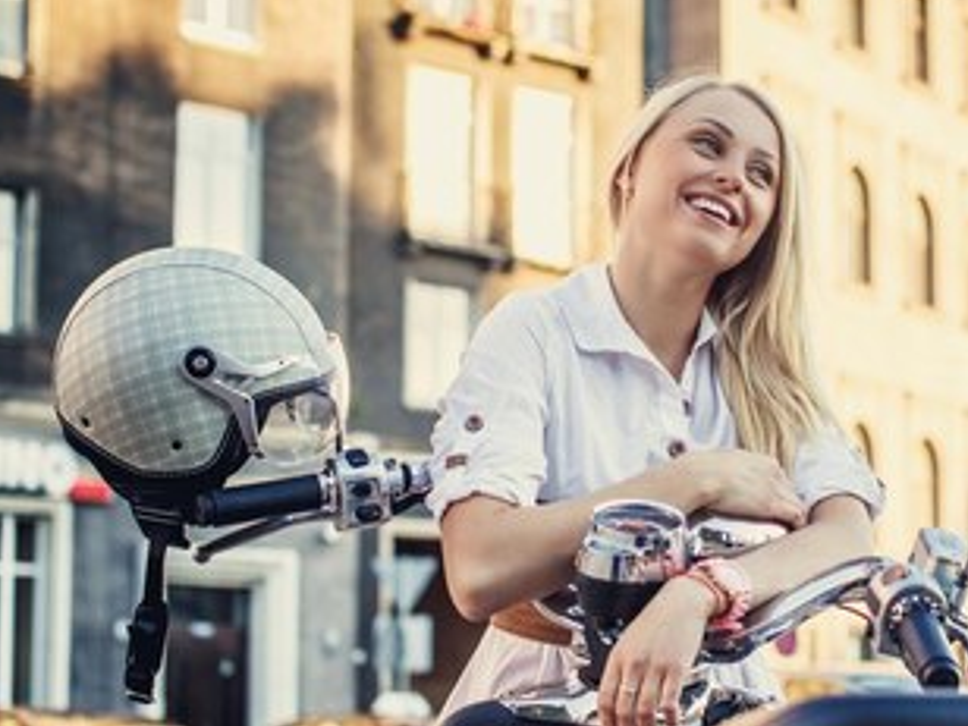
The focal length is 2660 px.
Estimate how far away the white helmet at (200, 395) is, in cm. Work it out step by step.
Opposite edges: (51, 378), (347, 380)
Actual span ≈ 30.8 cm
Span in pixels = √((347 − 51)² + (380 − 378)²) = 296 px
Distance = focal length × actual span / span in pixels = 2660 × 30.8 / 296 = 276.8 cm
